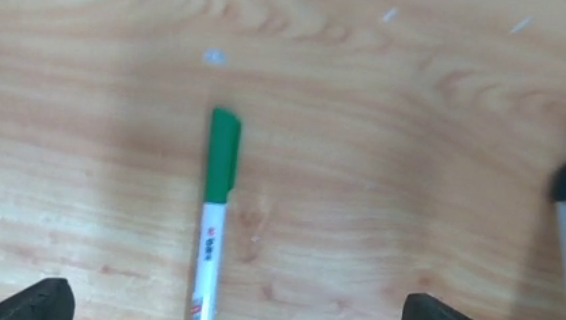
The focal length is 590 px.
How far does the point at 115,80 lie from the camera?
0.848 feet

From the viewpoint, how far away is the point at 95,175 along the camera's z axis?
10.15 inches

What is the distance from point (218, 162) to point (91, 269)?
7.6cm

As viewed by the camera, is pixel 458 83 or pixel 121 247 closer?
pixel 121 247

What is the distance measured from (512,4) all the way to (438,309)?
209 millimetres

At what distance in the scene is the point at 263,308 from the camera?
27.4cm

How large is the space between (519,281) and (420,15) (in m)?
0.14

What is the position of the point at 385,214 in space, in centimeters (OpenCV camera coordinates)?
(4.8, 2.7, 28.3)

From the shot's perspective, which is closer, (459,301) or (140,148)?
(140,148)

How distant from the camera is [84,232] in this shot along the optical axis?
10.14 inches

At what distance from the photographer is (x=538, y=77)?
29.5cm

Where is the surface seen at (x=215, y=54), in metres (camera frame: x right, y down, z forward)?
(-0.031, -0.046, 0.266)

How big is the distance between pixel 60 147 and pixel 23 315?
0.15m

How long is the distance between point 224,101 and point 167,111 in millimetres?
26

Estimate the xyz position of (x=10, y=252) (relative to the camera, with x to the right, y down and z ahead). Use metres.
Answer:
(-0.123, 0.041, 0.251)

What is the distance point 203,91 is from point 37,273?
11.2cm

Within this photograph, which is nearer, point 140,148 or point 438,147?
point 140,148

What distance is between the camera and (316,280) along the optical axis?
0.912 ft

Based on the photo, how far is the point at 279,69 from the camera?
0.27 m

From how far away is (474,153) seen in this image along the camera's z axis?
0.954 ft

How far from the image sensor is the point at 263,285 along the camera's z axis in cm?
27.3
